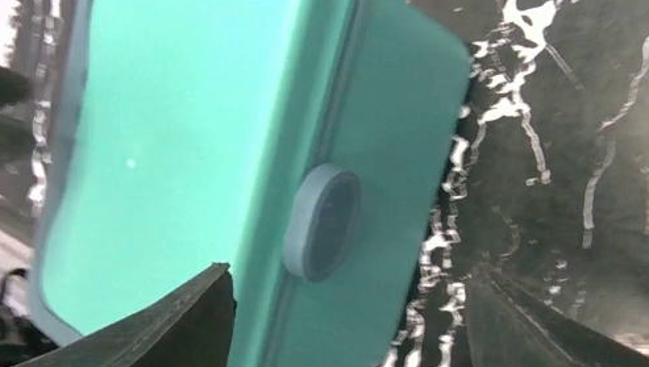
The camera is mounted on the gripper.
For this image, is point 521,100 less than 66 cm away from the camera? yes
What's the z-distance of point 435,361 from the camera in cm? 32.7 cm
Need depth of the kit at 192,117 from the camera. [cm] 23.1 cm
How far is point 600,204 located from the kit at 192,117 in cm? 19.9 cm
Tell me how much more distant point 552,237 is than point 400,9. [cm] 4.2 cm
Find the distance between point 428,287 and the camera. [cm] 33.2 cm
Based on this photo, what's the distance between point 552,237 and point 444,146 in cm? 7.6 cm
